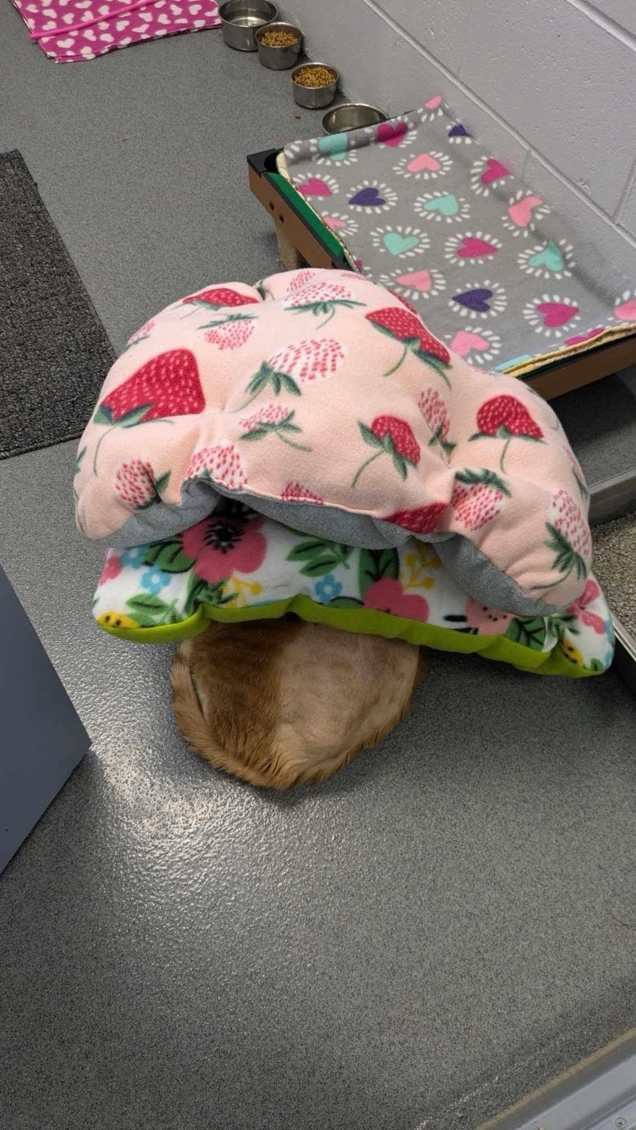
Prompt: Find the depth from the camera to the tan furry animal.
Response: about 1.3 metres

